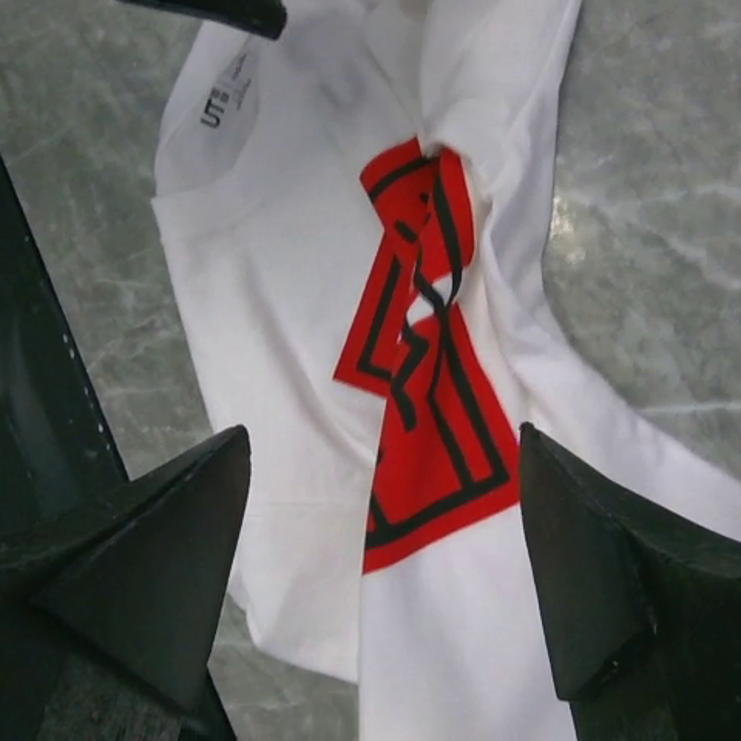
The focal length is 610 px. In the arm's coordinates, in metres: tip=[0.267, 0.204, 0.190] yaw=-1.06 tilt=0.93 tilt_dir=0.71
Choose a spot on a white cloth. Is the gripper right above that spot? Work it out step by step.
White cloth: at (272, 130)
Where the gripper would land: (471, 414)
Error right in the picture ≈ -0.121 m
Error up in the picture ≈ 0.163 m
Picture right, in the arm's axes = (cos(yaw), sin(yaw)) = (cos(-1.06), sin(-1.06)) = (0.489, -0.872)
Picture up, in the arm's axes = (-sin(yaw), cos(yaw)) = (0.872, 0.489)
Move = error right × picture right + error up × picture up = -0.121 × (0.489, -0.872) + 0.163 × (0.872, 0.489) = (0.083, 0.185) m
Goal = tip + move = (0.267, 0.204) + (0.083, 0.185) = (0.350, 0.389) m
Length of the move = √(0.083² + 0.185²) = 0.203 m
Lined up (within 0.02 m)? 0.203 ≥ 0.02, so no
